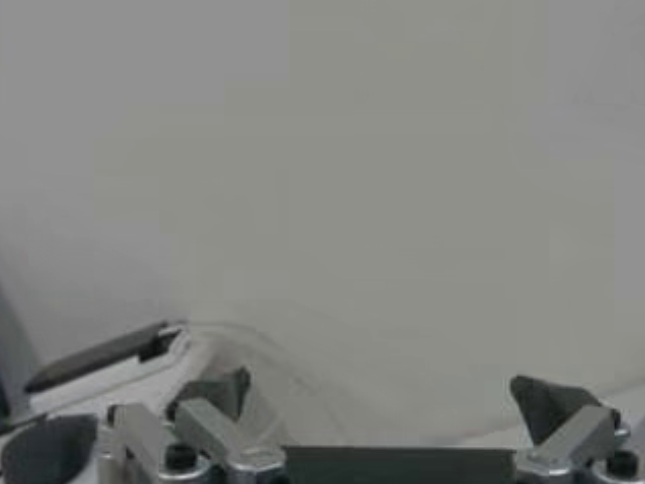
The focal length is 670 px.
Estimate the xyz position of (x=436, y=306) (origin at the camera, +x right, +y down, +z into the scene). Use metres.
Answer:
(0.119, 0.066, 0.696)

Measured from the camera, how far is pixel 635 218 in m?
0.635

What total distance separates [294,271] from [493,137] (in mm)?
248

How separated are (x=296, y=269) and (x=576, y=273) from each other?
0.945 ft

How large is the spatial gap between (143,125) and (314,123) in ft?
0.600

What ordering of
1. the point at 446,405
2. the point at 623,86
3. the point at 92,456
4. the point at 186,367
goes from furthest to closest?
the point at 446,405 → the point at 186,367 → the point at 623,86 → the point at 92,456

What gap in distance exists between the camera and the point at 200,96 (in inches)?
27.15

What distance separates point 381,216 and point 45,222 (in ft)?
1.232

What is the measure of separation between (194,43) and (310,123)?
0.467 ft

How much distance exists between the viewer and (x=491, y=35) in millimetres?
618

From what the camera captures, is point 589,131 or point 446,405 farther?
point 446,405

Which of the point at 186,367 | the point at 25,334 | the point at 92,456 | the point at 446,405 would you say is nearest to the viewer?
the point at 92,456

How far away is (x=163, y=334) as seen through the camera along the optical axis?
718 millimetres

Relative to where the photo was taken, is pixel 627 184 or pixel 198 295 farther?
pixel 198 295

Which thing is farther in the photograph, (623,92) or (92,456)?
(623,92)

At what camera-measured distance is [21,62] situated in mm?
718

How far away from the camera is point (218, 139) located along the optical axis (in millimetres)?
697

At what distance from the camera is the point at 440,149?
25.79 inches

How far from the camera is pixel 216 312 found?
2.448 ft

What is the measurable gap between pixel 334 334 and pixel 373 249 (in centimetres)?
10.5

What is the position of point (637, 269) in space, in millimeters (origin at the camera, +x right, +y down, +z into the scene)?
(312, 27, 646)

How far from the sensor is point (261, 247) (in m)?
0.717

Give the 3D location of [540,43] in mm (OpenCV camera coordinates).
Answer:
(204, -186, 611)
